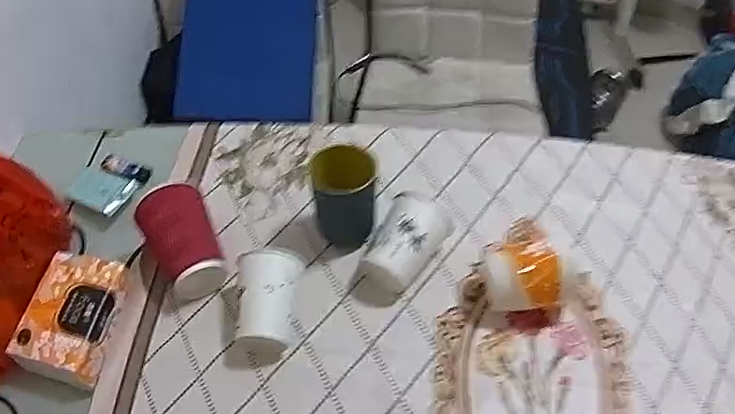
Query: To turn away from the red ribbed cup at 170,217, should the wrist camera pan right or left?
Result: Right
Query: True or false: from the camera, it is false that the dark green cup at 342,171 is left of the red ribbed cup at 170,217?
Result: True
